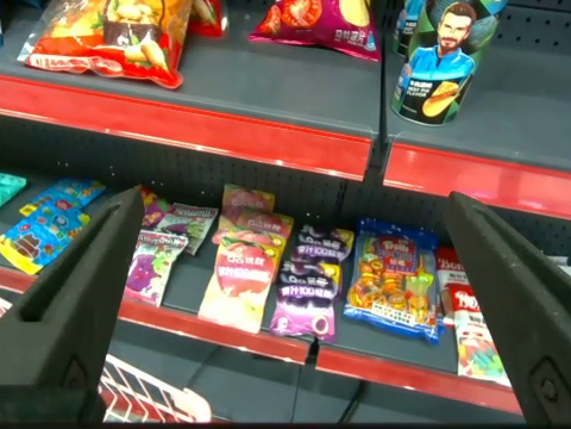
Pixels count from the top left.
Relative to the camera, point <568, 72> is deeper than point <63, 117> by 12 centimetres.
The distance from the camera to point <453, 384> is 64 centimetres.
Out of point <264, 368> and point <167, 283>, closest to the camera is point <167, 283>.
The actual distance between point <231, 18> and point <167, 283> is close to 46 centimetres.
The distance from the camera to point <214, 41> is 50 centimetres.
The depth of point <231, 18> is 56 centimetres.
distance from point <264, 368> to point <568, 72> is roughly 86 centimetres
